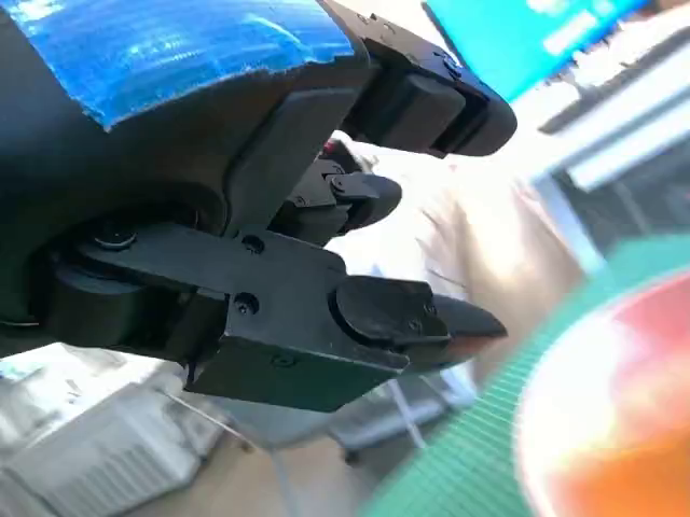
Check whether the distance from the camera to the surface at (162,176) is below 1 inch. No
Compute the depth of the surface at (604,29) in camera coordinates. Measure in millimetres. 964
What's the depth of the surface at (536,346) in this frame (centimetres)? 44.5
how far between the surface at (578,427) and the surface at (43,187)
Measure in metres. 0.272
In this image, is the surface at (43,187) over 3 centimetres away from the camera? Yes
